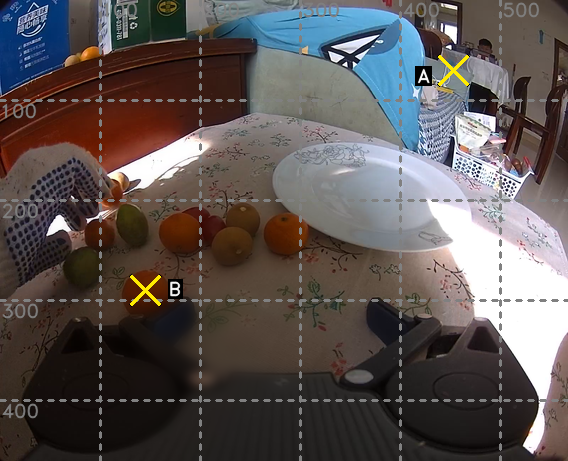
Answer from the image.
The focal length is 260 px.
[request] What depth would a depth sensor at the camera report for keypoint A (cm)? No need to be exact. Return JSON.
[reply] {"value_cm": 120}
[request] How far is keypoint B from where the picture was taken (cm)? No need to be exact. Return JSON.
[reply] {"value_cm": 14}
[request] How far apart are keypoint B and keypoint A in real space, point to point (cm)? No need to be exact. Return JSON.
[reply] {"value_cm": 198}
